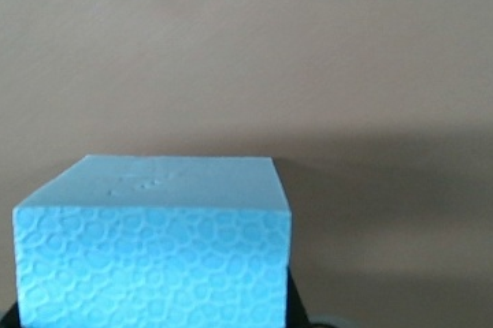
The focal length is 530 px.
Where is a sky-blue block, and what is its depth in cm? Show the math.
Position in the image: (152, 257)
Edges: (18, 287), (285, 287)
Apparent size = 285 − 18 = 267 px
Physical size ≈ 5.6 cm
Distance from the camera = focal length × physical size / apparent size = 530 × 5.6 / 267 = 11.1 cm
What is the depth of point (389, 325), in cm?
16.9
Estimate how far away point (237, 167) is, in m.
0.156
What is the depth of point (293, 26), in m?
0.170
